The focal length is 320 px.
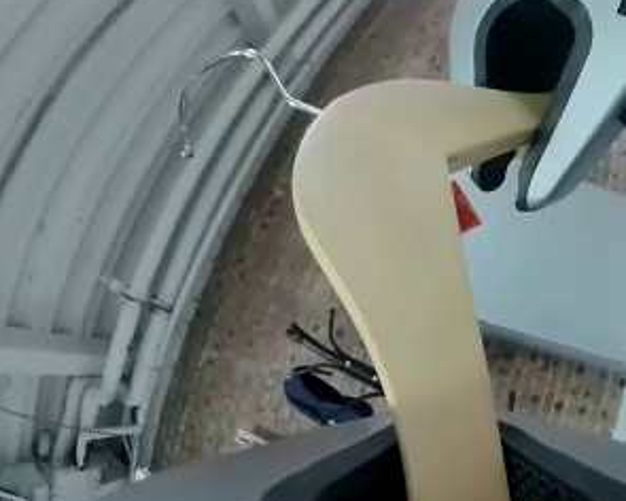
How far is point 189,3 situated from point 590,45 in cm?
205.6

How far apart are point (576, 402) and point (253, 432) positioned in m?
1.504

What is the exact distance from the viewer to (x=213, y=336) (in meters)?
1.680

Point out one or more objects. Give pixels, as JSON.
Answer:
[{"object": "hanger", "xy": [416, 334]}]

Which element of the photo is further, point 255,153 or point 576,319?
point 255,153

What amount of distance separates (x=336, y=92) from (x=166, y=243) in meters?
1.269

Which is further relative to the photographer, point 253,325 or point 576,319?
point 253,325

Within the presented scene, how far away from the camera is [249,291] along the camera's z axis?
168.0 cm

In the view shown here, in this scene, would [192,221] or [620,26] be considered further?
[192,221]

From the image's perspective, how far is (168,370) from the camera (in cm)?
170.9

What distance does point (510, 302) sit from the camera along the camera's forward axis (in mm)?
703

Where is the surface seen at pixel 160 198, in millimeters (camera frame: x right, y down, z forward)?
(-791, -259, 1713)

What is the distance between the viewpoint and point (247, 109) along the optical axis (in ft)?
5.493

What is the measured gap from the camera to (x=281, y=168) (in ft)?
6.054

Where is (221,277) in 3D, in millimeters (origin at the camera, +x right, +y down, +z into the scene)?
(-477, 135, 1763)

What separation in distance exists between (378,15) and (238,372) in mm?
2447

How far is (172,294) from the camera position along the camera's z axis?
1546 mm

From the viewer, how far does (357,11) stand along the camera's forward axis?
2.040 m
